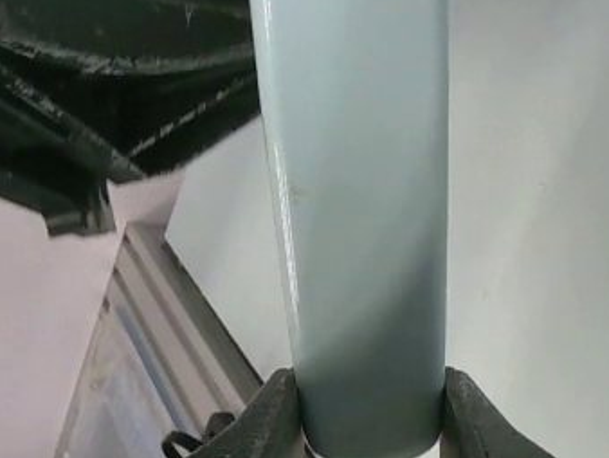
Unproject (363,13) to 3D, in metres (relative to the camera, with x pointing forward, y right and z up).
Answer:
(0.095, 0.008, 0.028)

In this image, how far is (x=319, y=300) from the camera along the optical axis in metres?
0.116

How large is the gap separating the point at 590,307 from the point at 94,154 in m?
0.163

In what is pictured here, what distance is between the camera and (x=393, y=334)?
0.117 meters

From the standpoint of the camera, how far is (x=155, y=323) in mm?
514

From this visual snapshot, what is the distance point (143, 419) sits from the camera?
52.4cm

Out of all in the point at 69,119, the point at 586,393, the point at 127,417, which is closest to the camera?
the point at 69,119

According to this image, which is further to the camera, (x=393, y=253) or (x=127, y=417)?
(x=127, y=417)

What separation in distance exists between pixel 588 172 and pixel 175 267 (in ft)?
1.111

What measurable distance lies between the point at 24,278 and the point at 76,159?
401 mm

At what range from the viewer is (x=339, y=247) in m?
0.112

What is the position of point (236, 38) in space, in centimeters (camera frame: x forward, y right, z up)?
(18.4, -1.6, 4.7)

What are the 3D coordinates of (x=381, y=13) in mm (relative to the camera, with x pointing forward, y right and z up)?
(95, 10, 28)

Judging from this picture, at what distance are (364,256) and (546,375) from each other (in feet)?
0.521

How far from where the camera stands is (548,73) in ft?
0.860

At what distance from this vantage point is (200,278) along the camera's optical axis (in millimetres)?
478

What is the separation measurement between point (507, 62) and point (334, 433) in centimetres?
20.0

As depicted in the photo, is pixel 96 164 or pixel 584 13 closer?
pixel 96 164

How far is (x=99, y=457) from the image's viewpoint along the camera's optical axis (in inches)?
22.99

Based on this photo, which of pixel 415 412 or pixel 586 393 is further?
pixel 586 393

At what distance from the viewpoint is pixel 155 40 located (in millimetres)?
167

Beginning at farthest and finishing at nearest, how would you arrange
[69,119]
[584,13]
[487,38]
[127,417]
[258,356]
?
[127,417] → [258,356] → [487,38] → [584,13] → [69,119]

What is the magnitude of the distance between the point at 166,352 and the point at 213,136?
319 mm
